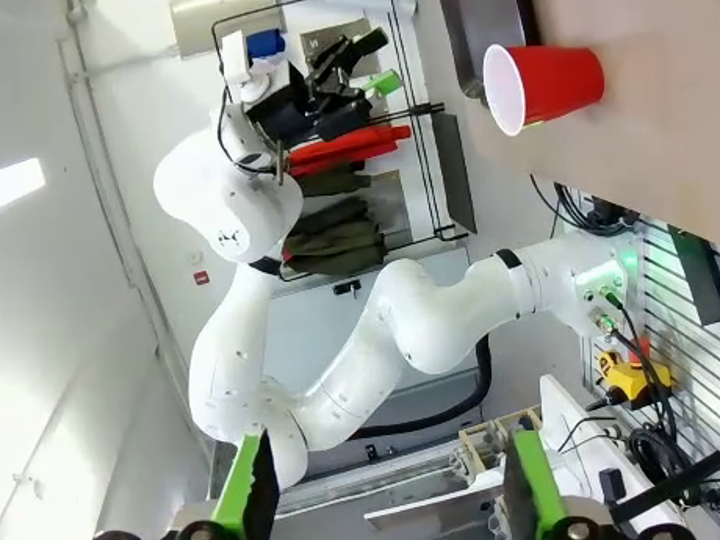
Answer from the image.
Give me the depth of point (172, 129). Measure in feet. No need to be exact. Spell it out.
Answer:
Eleven feet
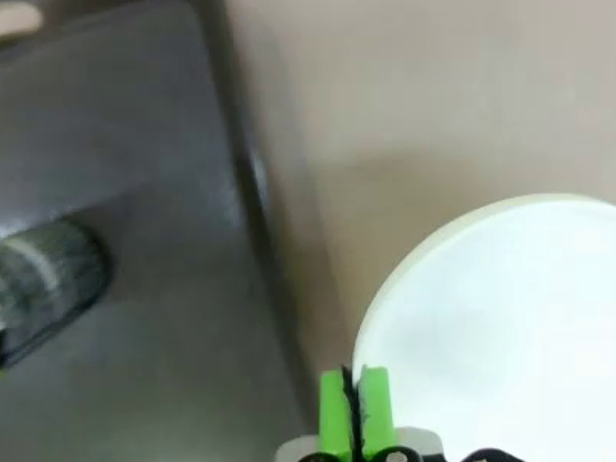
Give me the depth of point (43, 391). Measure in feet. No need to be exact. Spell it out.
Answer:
One foot
